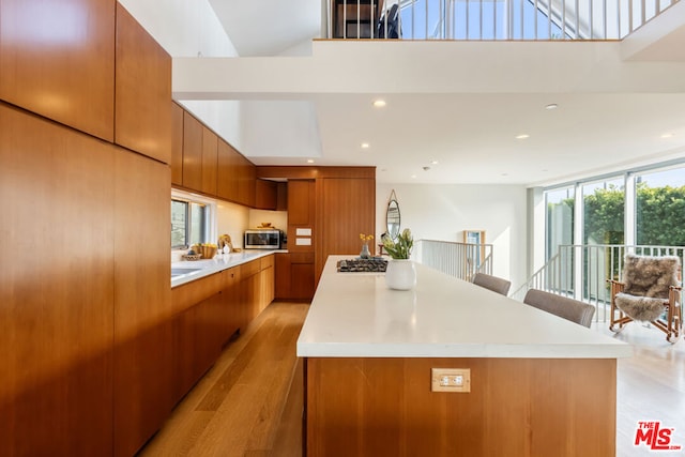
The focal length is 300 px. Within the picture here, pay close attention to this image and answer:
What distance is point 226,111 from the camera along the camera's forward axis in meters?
3.68

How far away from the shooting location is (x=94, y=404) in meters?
1.30

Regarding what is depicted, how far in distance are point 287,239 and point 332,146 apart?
2.10 metres

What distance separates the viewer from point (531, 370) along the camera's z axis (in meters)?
0.92

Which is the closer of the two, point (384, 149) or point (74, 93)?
point (74, 93)

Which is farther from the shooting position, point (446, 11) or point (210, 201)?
point (210, 201)

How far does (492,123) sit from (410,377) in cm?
274

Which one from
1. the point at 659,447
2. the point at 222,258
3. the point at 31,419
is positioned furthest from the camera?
the point at 222,258

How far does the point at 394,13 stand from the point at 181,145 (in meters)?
2.29

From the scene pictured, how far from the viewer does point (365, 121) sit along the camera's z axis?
2848 mm

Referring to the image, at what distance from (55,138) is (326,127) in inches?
88.7

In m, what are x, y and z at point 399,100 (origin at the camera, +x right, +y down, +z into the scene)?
(0.44, -0.99, 2.34)

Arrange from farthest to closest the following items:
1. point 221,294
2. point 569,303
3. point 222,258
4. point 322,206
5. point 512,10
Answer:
point 322,206, point 222,258, point 221,294, point 512,10, point 569,303

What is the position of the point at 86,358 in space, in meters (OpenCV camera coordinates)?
(-1.06, 0.54, 1.26)

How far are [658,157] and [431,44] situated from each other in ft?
14.0

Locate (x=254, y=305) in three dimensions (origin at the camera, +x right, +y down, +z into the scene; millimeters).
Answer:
(-1151, 1005, 3973)

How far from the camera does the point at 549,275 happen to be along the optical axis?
452 cm

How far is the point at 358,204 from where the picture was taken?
502cm

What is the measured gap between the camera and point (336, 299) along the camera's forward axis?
147 centimetres

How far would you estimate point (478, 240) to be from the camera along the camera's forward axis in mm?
7262

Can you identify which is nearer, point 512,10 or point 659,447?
point 659,447

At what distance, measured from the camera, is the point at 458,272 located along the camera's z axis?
16.6 ft

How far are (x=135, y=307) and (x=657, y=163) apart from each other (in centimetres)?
643
